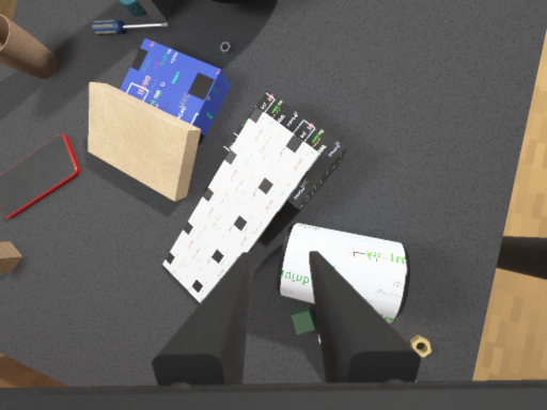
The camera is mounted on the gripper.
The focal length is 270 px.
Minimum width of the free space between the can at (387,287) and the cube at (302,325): 0.018 m
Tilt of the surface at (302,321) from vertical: 90°
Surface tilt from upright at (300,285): 62°
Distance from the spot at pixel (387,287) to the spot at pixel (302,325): 0.107 m
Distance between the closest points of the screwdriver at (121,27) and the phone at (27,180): 0.155 m
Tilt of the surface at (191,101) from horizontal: 0°
